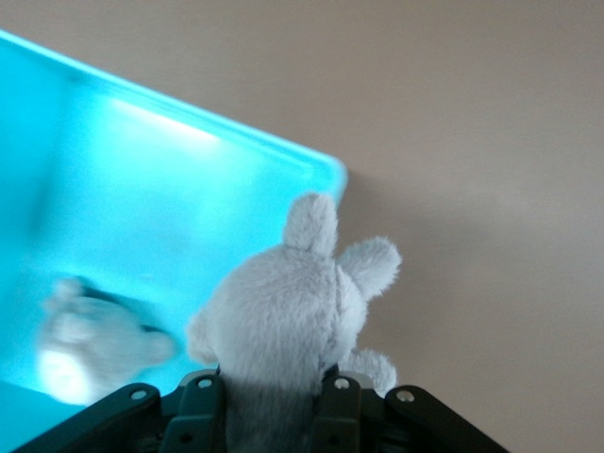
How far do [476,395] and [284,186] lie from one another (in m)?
0.302

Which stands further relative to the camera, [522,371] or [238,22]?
[522,371]

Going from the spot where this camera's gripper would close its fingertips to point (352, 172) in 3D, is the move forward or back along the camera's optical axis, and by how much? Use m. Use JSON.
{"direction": "forward", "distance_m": 0.164}

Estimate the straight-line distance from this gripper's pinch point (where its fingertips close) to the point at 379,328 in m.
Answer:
0.220

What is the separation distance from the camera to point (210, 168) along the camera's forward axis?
1.052 ft

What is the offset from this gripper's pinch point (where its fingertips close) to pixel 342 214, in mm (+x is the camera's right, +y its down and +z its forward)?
(44, -77, 172)

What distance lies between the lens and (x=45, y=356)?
0.918ft

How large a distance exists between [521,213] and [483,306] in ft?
0.321

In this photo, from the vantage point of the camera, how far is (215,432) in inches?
3.60

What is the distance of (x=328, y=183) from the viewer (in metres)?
0.272

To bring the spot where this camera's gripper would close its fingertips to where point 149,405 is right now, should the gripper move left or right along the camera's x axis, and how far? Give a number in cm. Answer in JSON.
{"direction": "left", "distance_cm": 3.6}

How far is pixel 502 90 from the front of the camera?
321mm

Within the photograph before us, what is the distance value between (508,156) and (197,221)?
29.0 cm

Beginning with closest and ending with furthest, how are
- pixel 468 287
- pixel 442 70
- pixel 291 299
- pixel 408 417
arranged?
pixel 408 417 < pixel 291 299 < pixel 442 70 < pixel 468 287

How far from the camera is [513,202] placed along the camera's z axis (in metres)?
0.344

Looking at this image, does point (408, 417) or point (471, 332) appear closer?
point (408, 417)

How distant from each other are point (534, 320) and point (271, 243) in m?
0.281

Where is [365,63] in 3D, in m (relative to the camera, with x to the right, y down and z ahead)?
(0.052, -0.142, 0.309)

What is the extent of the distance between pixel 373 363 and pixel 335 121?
0.215 m

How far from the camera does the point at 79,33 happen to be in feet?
0.958

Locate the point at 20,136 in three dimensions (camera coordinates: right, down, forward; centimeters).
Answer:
(-21.4, -7.1, 27.2)

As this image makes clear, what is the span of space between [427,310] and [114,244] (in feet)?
1.001

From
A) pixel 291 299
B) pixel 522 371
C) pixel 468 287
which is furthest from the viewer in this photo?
pixel 522 371

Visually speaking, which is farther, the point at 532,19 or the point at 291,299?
the point at 532,19

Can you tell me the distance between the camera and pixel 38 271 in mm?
333

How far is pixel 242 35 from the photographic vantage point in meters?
0.299

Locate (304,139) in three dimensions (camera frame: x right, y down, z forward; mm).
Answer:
(-1, -80, 320)
